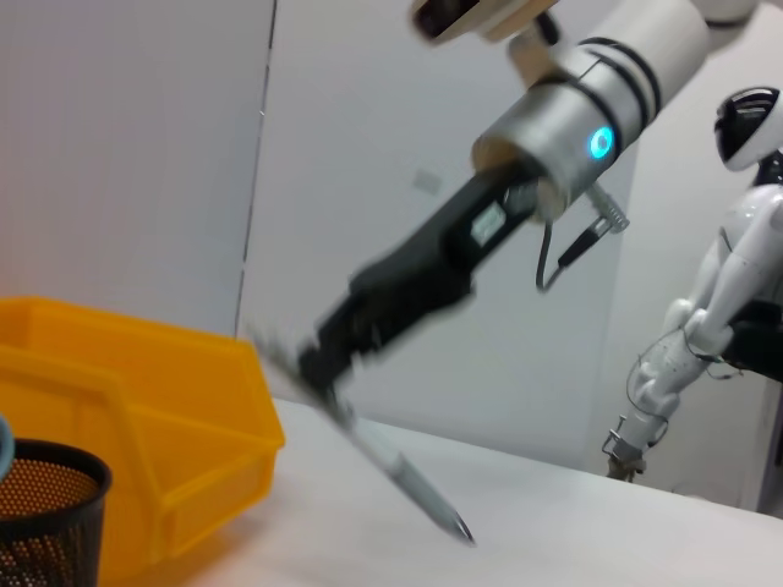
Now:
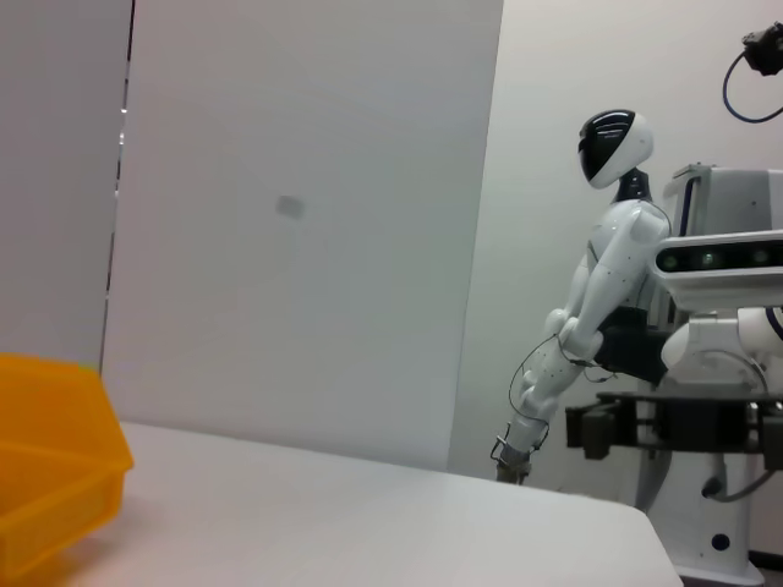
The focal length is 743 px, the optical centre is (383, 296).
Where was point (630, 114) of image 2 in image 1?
[774, 92]
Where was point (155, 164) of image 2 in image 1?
[294, 140]
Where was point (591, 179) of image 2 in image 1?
[727, 160]
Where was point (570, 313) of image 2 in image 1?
[697, 304]
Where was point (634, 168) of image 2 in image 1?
[776, 150]
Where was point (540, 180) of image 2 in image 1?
[666, 162]
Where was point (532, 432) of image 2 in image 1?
[649, 428]
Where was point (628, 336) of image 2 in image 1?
[758, 332]
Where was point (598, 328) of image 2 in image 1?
[728, 322]
